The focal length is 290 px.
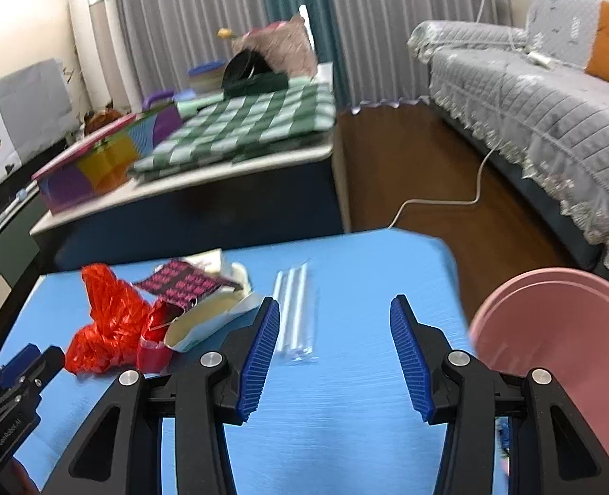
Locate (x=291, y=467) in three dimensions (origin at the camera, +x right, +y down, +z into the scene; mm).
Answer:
(-13, 147, 153)

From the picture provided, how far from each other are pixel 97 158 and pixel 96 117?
0.212 meters

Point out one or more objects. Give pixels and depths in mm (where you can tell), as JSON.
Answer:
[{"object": "squashed carton", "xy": [213, 321], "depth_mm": 213}, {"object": "brown wooden floor", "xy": [409, 160], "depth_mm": 1114}, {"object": "pink-and-black patterned wrapper", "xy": [177, 285], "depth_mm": 185}, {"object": "white cable", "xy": [455, 202]}, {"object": "pink bin", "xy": [570, 349], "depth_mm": 250}]

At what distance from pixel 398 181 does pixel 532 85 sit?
0.586 m

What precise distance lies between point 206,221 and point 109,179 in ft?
0.602

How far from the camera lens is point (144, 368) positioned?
0.200 metres

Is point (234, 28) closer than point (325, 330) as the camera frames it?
No

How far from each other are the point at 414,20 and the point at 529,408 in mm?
2213

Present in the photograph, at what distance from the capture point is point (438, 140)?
1209 mm

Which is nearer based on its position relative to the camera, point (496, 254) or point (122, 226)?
point (122, 226)

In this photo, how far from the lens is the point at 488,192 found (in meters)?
0.813

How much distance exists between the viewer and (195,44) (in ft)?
5.385

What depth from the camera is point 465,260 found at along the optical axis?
63.6 cm

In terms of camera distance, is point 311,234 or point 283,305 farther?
point 311,234

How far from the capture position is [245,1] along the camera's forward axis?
1.433 metres

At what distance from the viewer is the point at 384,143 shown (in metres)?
1.307

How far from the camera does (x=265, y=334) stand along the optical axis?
10.1cm

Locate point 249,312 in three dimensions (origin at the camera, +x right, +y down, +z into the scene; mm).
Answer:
(-53, 62, 267)
